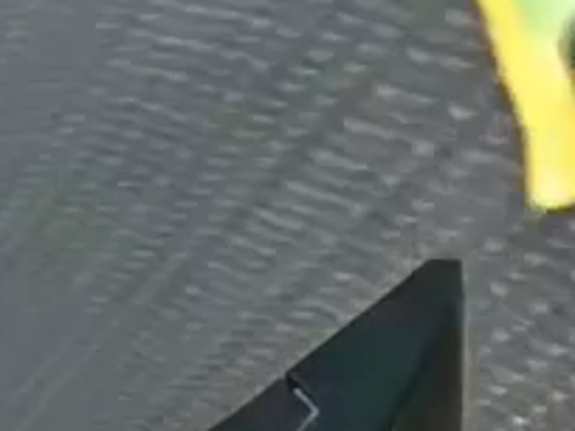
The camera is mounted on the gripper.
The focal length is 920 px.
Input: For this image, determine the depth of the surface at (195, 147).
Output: 21.6 cm
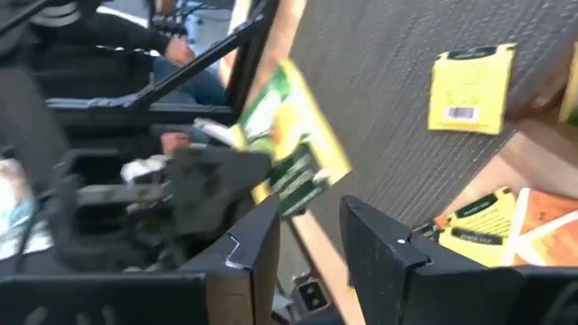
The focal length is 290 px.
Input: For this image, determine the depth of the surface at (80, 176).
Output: 17.7 cm
